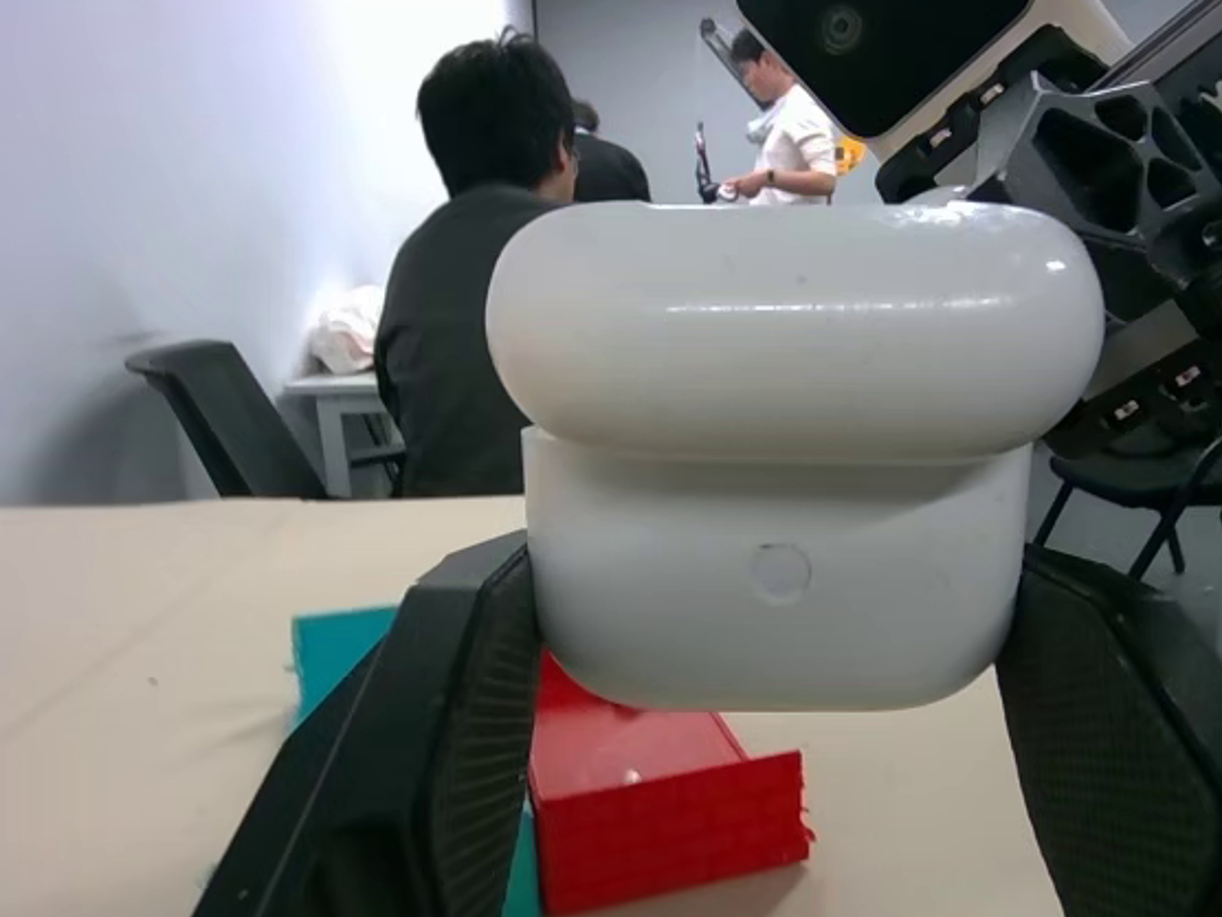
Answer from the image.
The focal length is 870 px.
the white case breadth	5.0 centimetres.
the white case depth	7.9 centimetres.
